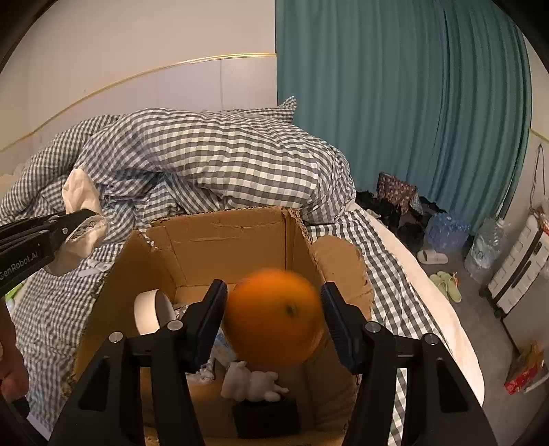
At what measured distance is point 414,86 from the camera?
1157mm

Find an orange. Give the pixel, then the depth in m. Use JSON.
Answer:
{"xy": [275, 317], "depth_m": 0.085}

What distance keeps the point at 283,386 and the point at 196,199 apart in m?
0.34

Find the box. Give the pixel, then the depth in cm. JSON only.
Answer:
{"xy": [226, 237], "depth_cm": 31.9}

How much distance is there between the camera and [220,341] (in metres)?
0.23

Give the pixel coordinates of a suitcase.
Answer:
(515, 271)

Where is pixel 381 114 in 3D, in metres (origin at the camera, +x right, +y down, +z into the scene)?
(0.835, -0.911, 1.334)

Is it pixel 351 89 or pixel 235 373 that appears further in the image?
pixel 351 89

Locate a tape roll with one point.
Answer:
(151, 310)

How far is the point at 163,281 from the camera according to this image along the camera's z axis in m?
0.33

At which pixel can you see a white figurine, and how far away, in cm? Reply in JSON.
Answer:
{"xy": [252, 381], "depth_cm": 19.5}

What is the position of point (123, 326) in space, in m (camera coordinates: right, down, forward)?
(-0.189, 0.120, 0.196)

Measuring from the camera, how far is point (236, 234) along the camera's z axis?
318 mm

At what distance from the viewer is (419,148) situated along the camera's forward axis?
151.3 cm

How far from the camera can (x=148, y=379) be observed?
0.637 feet

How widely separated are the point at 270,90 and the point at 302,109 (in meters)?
0.26

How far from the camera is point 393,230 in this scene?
1415mm

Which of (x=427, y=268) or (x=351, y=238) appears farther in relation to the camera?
(x=427, y=268)

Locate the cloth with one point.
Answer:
(81,196)

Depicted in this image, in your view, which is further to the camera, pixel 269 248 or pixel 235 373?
pixel 269 248

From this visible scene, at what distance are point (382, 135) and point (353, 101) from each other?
1.327 ft

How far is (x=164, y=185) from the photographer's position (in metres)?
0.45

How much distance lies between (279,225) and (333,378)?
0.22m
